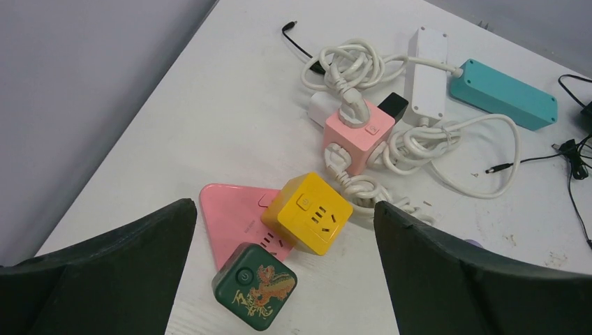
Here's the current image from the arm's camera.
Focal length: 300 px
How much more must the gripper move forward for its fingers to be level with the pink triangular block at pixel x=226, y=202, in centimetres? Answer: 9.3 cm.
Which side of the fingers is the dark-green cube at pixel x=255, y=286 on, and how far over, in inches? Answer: Left: 1.1 in.
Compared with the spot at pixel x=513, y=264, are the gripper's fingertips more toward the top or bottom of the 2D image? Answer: Top.
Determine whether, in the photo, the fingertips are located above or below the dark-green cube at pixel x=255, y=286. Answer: Above.
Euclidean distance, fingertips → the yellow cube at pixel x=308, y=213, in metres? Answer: 0.132 m.
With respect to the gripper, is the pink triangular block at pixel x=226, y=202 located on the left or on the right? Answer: Left.
